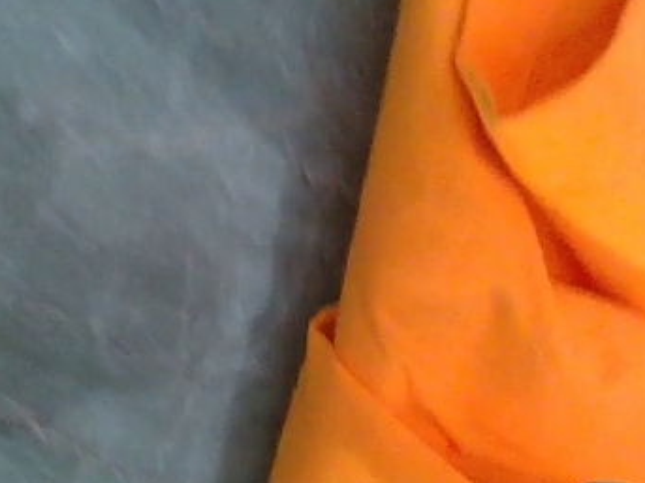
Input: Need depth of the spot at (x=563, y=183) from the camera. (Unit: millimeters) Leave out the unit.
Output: 158
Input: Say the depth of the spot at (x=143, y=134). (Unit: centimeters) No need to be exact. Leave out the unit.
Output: 15
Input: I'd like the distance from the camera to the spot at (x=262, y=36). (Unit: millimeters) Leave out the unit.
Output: 157
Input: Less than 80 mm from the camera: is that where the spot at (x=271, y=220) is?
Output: No
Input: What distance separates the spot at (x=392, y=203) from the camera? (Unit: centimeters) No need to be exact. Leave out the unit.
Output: 15
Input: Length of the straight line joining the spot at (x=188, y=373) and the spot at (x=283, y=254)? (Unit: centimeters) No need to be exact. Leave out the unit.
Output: 3
